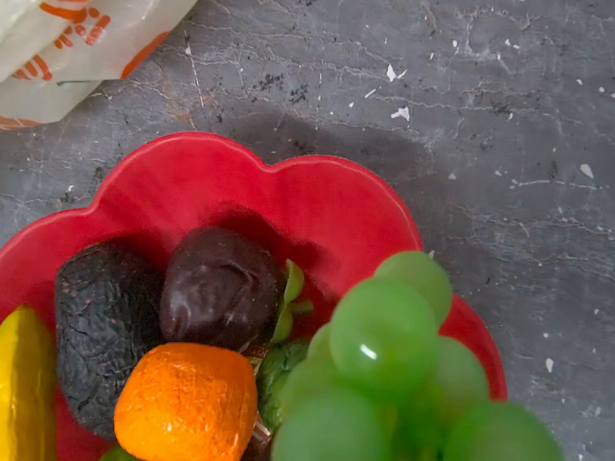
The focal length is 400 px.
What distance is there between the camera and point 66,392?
7.86 inches

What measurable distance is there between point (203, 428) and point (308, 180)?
0.106 meters

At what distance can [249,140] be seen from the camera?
25.0 cm

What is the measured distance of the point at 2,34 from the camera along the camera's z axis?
6.69 inches

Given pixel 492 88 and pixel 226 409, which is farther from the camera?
pixel 492 88

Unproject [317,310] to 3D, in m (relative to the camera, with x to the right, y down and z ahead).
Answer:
(0.007, 0.042, 0.228)

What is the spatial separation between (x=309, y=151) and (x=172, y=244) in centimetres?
9.1

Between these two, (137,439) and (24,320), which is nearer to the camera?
(137,439)

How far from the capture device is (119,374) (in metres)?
0.194

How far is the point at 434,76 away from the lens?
0.756 ft

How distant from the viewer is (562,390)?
0.671ft

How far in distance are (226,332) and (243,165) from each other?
73 millimetres

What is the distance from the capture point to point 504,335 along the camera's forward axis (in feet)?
0.698

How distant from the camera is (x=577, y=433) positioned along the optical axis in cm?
20.2

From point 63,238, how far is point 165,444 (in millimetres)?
109

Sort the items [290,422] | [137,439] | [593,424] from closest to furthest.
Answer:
[290,422], [137,439], [593,424]

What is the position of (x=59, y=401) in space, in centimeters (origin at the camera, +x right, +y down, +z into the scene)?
(-11.5, 7.5, 21.4)

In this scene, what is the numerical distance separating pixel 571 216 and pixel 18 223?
0.331m

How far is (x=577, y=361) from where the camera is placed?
0.670 ft

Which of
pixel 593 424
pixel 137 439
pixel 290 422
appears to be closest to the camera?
pixel 290 422

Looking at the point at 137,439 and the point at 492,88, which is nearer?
the point at 137,439

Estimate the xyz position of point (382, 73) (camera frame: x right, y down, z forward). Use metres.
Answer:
(0.047, -0.090, 0.237)

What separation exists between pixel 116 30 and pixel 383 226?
5.88 inches
